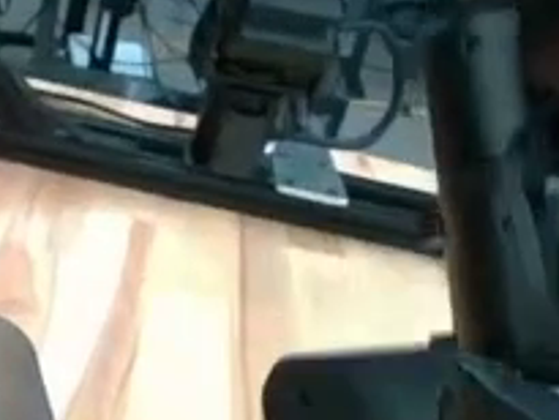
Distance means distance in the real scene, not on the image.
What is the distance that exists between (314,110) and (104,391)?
29.8 cm

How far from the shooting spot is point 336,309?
0.530 metres

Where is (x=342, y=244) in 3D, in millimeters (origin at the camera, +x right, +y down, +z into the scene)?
(40, 23, 612)

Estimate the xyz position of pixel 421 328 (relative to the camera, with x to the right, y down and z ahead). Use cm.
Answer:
(8.1, 7.0, 53.7)

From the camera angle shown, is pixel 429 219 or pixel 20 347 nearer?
pixel 20 347

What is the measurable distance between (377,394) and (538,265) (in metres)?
0.060

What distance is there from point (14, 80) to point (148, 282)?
183 millimetres

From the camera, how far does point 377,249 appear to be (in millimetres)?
618

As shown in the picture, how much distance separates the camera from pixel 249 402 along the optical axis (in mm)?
422

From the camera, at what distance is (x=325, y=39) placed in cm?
56.2

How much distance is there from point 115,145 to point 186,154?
0.050 meters

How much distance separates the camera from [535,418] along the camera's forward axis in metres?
0.090

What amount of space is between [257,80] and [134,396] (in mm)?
260

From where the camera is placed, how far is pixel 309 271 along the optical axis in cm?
56.4

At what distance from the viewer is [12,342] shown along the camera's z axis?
279 millimetres

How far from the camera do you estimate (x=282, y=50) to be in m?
0.564

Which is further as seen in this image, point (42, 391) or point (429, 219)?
point (429, 219)

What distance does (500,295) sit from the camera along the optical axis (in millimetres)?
262

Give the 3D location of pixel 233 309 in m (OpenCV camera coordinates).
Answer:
(-0.027, 0.055, 0.496)

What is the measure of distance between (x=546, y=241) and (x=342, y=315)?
0.884 ft
